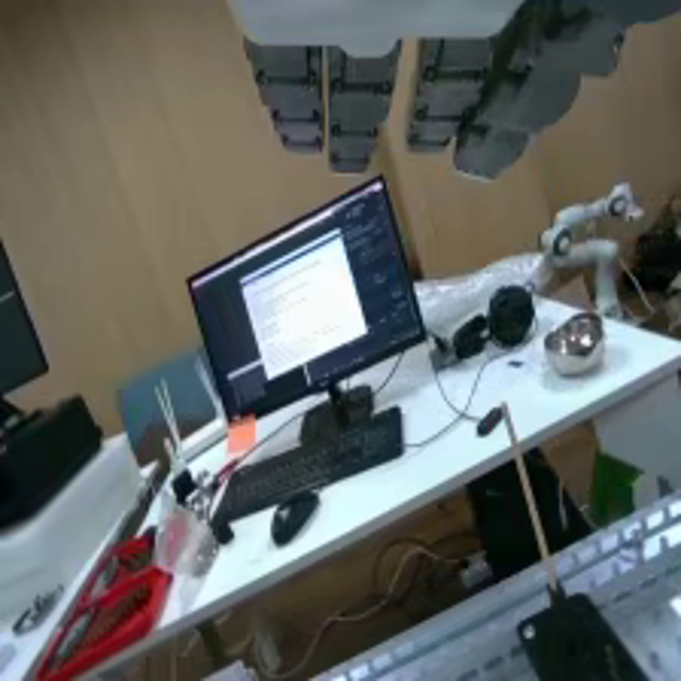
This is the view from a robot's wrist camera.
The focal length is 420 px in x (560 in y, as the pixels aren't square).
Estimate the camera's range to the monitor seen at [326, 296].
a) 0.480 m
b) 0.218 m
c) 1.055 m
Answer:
c)
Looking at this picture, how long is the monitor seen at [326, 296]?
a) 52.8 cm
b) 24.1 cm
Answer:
a)
